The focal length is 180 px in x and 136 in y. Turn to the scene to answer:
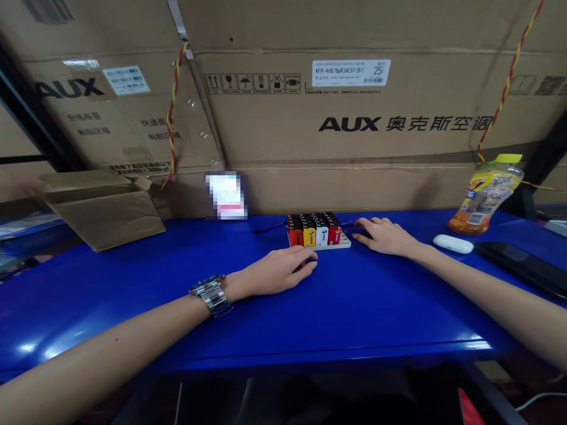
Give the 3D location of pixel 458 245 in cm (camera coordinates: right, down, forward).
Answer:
(33.2, 8.4, 32.1)

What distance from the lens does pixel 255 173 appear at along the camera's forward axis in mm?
480

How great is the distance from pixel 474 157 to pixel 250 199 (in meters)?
0.597

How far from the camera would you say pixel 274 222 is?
20.27 inches

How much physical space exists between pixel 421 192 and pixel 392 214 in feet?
0.370

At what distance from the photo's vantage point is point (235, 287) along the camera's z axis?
243 millimetres

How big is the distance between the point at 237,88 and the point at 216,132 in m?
0.118

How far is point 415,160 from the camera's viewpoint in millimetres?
429

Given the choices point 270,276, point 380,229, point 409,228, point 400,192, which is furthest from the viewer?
point 400,192

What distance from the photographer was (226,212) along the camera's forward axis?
0.533 meters

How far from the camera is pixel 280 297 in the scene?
9.92 inches

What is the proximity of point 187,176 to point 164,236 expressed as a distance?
202mm

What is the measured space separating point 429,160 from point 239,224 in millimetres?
546

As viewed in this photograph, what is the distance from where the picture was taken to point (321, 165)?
0.451m

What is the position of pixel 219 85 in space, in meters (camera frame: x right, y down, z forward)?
(-0.124, -0.331, 0.366)

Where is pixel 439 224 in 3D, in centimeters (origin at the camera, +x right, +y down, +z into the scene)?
(39.2, 4.0, 42.8)

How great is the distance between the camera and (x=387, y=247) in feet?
0.996

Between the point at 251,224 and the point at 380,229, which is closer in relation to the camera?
the point at 380,229

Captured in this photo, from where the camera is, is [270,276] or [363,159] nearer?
[270,276]

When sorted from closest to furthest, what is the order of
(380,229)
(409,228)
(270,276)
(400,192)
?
(270,276), (380,229), (409,228), (400,192)

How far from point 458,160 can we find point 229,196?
600 mm

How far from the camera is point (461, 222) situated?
37.4 cm
